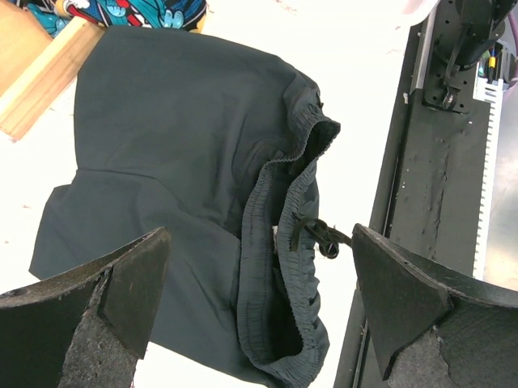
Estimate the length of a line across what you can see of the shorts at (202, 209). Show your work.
Physical span ≈ 39.7 cm
Endpoints: (167, 349), (245, 46)
Apparent span = √((245 − 167)² + (349 − 46)²) = 313 px
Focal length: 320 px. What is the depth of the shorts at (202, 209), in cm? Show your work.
Distance = focal length × physical span ÷ apparent span = 320 × 39.7 ÷ 313 = 40.6 cm
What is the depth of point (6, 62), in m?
0.447
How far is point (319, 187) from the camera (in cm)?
42.6
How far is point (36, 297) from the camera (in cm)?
7.0
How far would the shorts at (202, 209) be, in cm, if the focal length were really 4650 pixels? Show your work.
Distance = focal length × physical span ÷ apparent span = 4650 × 39.7 ÷ 313 = 589.8 cm
